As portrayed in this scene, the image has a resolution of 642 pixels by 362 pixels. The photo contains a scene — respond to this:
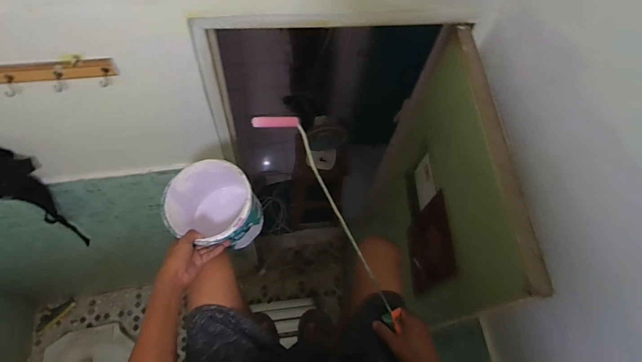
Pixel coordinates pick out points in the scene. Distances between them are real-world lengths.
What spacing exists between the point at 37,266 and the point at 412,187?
196.0cm

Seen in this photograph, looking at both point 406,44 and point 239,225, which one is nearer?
point 239,225

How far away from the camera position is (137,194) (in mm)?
1252

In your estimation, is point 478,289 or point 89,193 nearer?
point 478,289

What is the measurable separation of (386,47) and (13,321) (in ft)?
8.198

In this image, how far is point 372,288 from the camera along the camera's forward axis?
66.4cm

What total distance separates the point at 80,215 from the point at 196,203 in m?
0.784

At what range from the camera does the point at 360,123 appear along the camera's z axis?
2.466m

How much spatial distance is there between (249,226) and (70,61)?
1.638ft

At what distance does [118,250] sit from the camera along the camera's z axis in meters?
2.097

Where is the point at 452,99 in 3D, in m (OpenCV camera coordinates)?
(0.310, -0.192, 0.830)

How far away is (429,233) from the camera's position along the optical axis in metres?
0.948

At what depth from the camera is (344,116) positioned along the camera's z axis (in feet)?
8.520

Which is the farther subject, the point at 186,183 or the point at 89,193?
the point at 89,193

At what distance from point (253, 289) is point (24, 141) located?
5.822 feet

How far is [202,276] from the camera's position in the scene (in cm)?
65.1

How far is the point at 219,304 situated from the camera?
642 mm

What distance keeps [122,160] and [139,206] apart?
28.2 cm

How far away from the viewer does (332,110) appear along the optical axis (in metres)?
2.711

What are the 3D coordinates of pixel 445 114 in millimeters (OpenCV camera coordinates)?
(306, -163, 862)

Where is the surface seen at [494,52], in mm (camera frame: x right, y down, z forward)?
(400, -298, 811)

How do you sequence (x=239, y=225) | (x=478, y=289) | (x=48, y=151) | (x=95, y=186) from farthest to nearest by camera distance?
(x=95, y=186), (x=48, y=151), (x=478, y=289), (x=239, y=225)

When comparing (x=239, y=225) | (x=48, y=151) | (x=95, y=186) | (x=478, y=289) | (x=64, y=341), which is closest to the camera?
(x=239, y=225)
